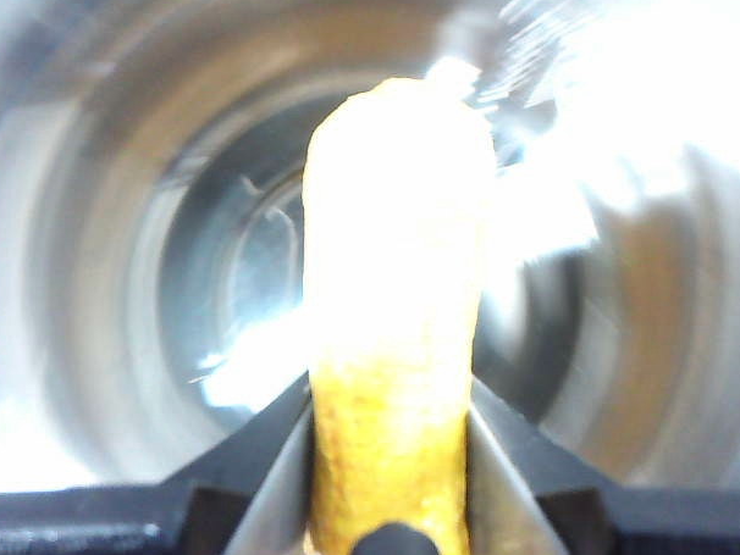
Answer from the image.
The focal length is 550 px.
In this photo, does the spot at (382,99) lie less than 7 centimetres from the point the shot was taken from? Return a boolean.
False

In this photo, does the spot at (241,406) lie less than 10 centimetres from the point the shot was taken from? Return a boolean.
False

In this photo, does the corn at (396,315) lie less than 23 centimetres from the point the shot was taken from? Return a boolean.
True

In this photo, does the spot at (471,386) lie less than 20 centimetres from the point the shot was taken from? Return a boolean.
True

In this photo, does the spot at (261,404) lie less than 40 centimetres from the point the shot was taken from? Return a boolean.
True

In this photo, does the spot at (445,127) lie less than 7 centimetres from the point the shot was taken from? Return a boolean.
False

